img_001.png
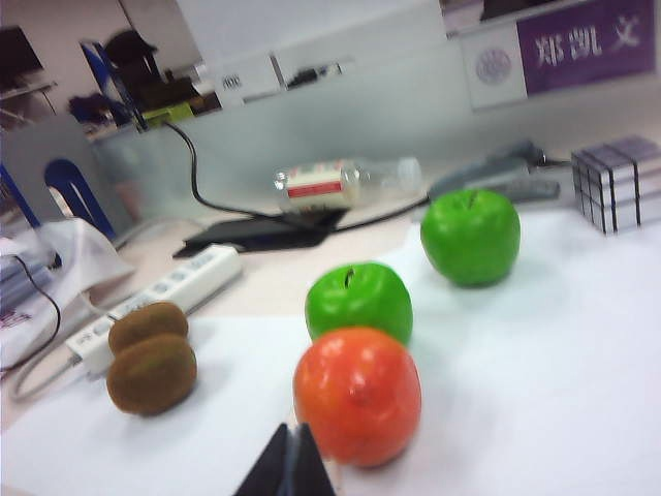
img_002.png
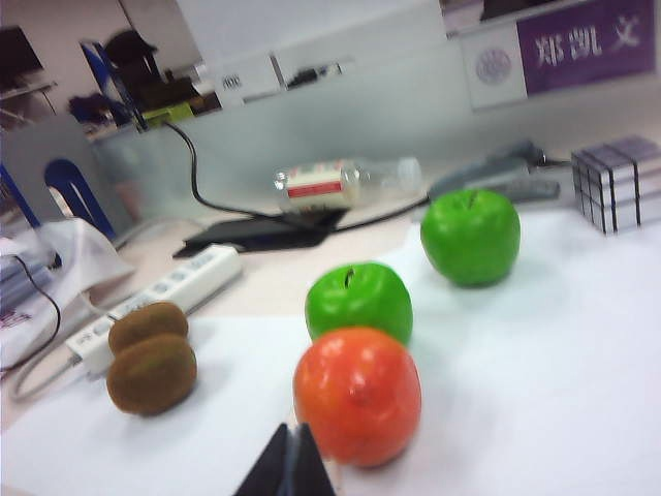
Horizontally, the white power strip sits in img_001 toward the left.
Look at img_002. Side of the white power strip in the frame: left.
